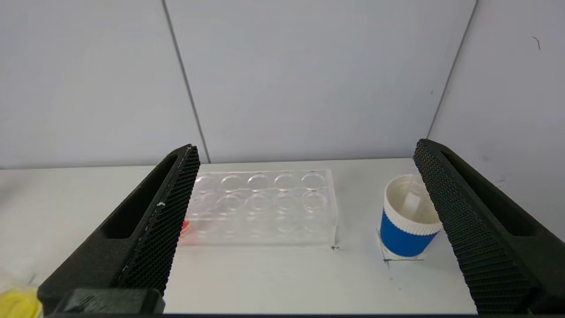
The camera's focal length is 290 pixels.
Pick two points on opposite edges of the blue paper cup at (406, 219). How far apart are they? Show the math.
Real size ≈ 9.4 cm
Endpoints: (389, 182), (421, 252)
Size in the image = √((421 − 389)² + (252 − 182)²) = 77 px
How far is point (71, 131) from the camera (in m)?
0.489
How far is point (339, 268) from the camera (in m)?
0.366
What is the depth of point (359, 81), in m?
0.436
